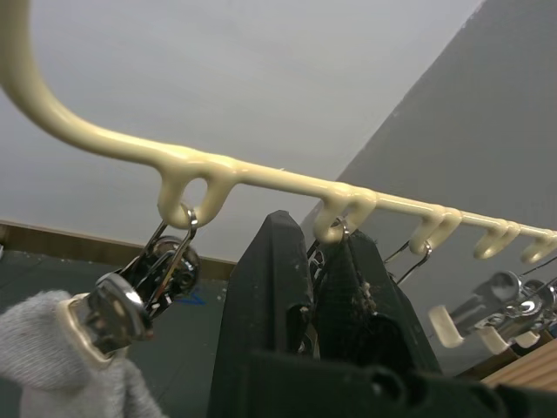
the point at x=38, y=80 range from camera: 0.07 m
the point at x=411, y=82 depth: 0.79 m
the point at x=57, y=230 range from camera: 0.79 m
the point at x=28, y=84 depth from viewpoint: 0.06 m
